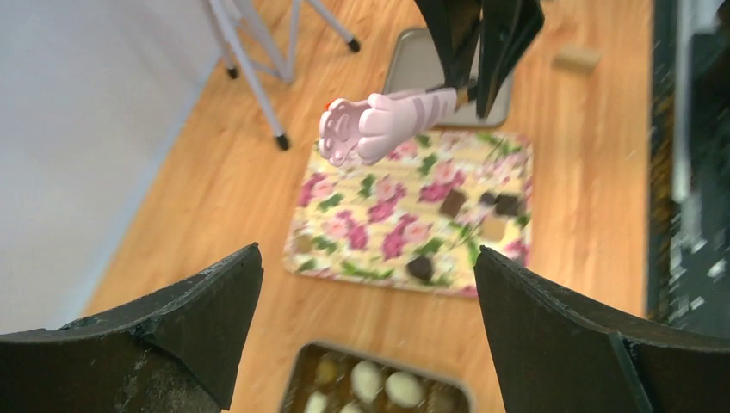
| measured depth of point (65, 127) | 49.3 centimeters |
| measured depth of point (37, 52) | 45.2 centimeters |
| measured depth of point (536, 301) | 9.6 centimeters |
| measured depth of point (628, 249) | 40.7 centimeters |
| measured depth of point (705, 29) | 49.5 centimeters |
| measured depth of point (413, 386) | 37.8 centimeters |
